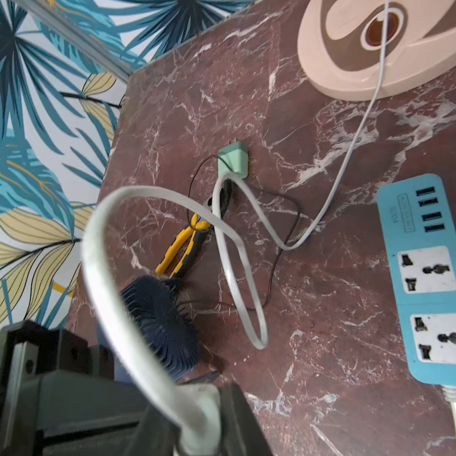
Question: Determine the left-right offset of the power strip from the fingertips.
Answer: 19.0 cm to the right to line up with the power strip.

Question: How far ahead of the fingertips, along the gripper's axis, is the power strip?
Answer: 12.7 cm or so.

